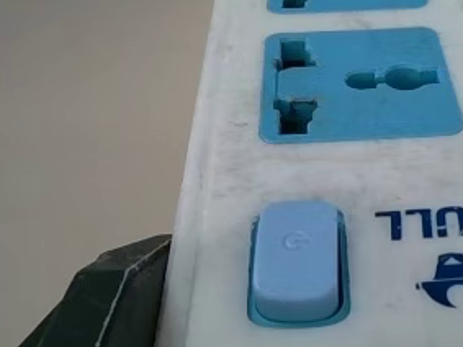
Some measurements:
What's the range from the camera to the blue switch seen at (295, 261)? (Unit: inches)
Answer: Approximately 3.1in
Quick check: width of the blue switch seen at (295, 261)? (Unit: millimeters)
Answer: Approximately 12mm
